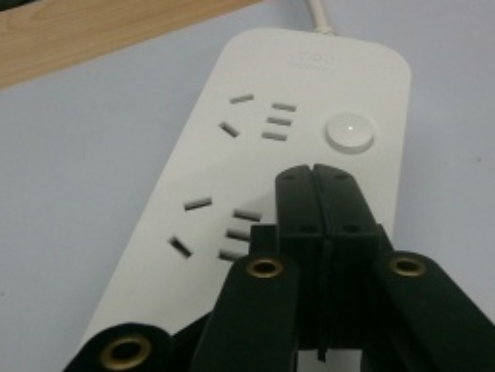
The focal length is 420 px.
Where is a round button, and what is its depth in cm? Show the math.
Location: (349, 133)
Edges: (326, 132), (372, 132)
Size in pixels = 372 - 326 = 46 px
Real size ≈ 1.4 cm
Depth = focal length · real size / size in pixels = 420 · 1.4 / 46 = 12.8 cm
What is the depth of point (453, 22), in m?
0.211
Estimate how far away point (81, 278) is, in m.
0.138
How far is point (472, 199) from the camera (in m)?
0.156
